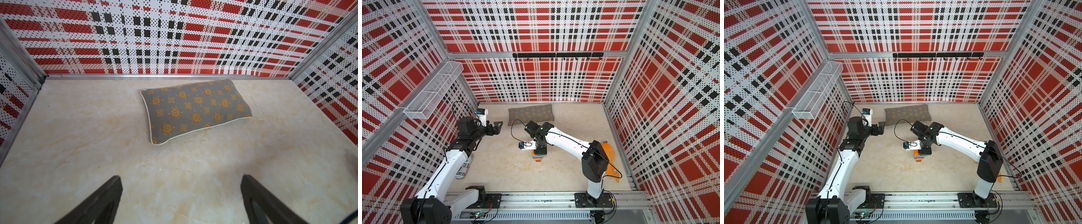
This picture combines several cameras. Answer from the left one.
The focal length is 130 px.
The lateral shift required before the jaws line up with the pillow at pixel (195,108) is 44 mm to the right.
Depth-wise, along the approach, the pillow at pixel (195,108) lies in front of the fingers by 277 mm.
